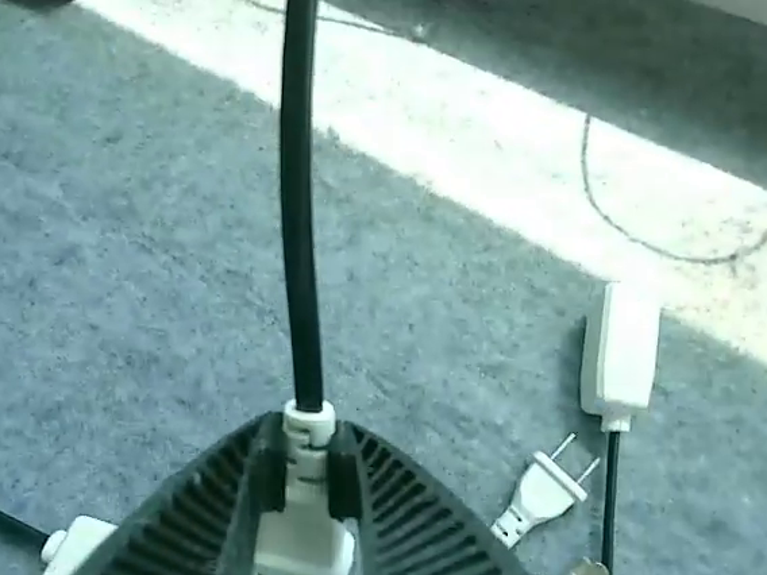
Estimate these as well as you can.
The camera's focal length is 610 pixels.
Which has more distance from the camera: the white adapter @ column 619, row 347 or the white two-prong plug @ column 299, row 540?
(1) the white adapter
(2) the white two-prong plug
1
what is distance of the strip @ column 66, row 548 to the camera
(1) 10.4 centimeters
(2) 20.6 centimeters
2
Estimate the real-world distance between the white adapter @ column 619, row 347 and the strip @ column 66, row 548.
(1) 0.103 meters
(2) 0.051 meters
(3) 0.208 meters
3
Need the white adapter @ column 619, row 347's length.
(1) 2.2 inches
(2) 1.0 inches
1
